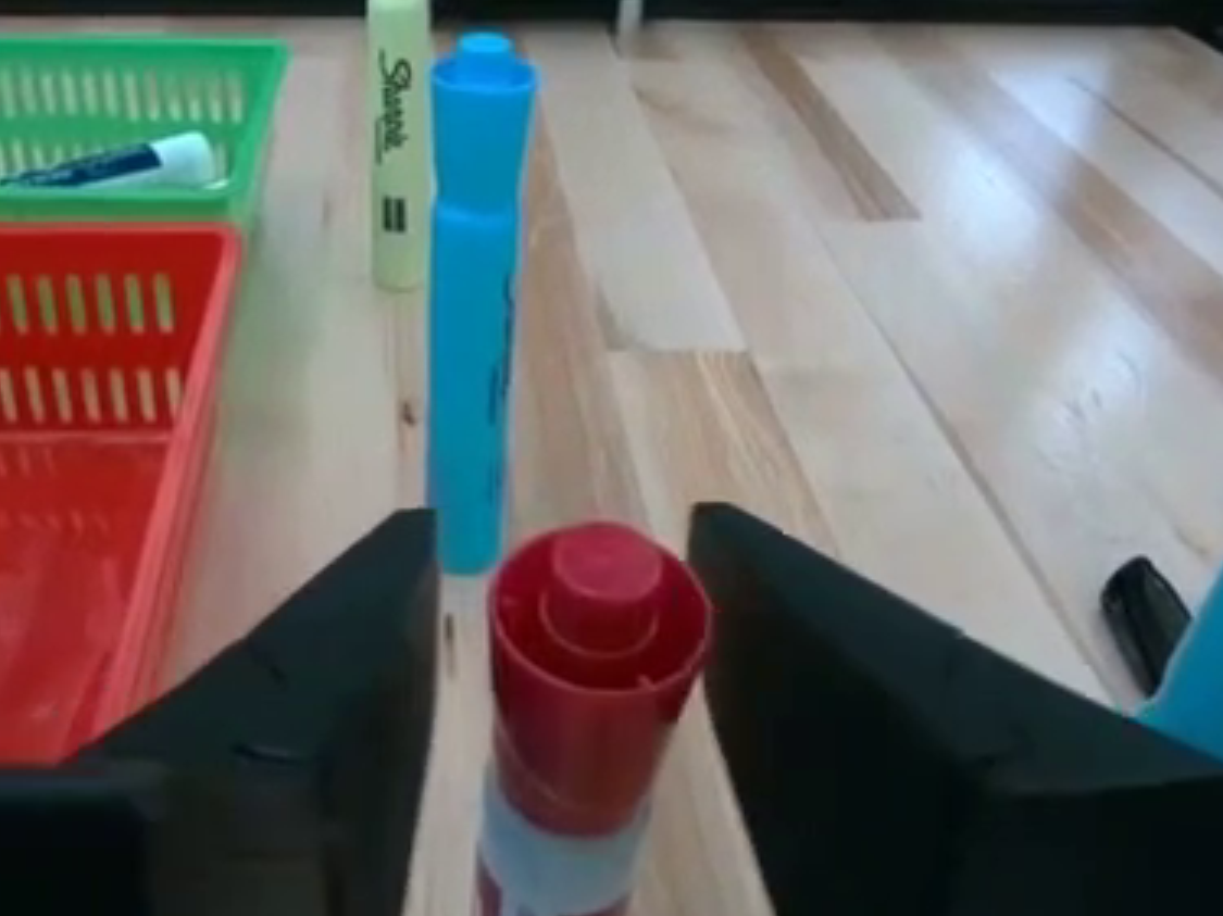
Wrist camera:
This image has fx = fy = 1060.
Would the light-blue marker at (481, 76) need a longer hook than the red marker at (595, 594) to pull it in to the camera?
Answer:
Yes
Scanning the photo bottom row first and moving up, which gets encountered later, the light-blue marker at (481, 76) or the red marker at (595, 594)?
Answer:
The light-blue marker
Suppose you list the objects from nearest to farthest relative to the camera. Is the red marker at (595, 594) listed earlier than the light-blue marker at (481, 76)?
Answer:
Yes
